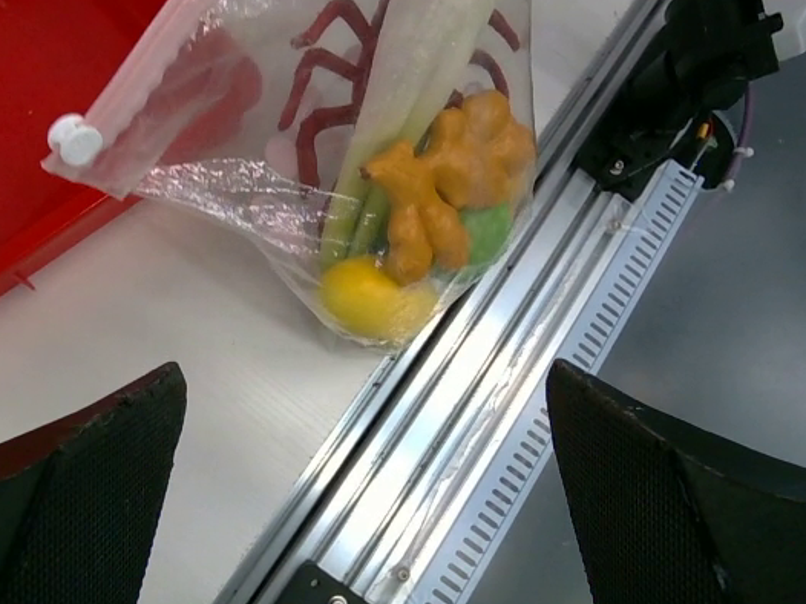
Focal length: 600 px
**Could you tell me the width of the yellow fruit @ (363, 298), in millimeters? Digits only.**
42

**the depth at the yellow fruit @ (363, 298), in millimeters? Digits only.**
354

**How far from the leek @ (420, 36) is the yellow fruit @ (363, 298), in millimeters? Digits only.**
145

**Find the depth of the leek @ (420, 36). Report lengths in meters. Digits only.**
0.287

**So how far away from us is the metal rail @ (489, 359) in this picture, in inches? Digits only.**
19.4

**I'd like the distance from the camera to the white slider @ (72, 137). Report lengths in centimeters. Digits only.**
20.7

